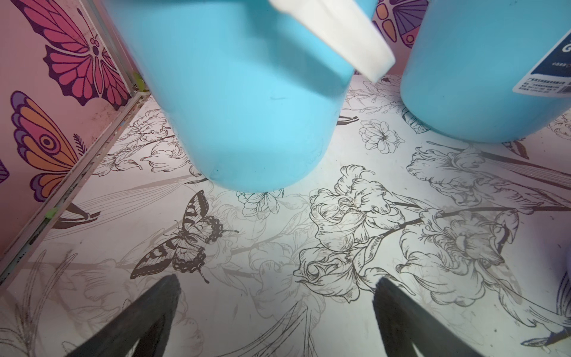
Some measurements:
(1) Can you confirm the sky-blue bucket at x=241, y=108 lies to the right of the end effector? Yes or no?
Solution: No
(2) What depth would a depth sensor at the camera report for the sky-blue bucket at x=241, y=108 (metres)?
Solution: 0.119
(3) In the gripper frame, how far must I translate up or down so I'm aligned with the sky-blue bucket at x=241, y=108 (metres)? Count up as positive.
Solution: 0.067
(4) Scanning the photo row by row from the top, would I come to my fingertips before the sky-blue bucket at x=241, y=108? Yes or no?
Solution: No
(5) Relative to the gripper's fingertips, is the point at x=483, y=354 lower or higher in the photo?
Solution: Lower
